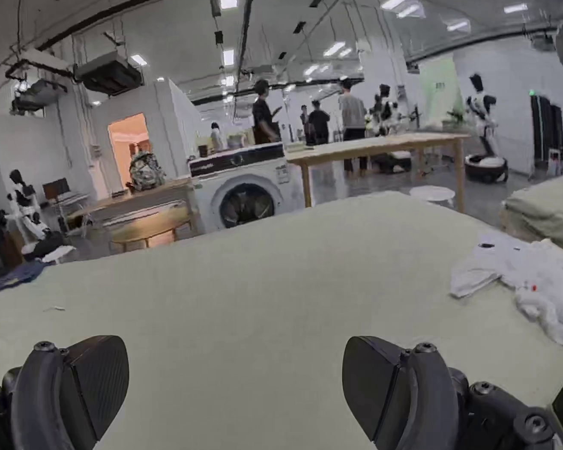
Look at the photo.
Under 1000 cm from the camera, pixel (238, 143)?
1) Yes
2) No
1
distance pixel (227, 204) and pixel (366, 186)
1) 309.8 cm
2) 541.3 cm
1
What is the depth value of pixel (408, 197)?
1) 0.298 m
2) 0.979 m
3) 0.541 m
2
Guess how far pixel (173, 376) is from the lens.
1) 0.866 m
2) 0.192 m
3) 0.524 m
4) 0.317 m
4
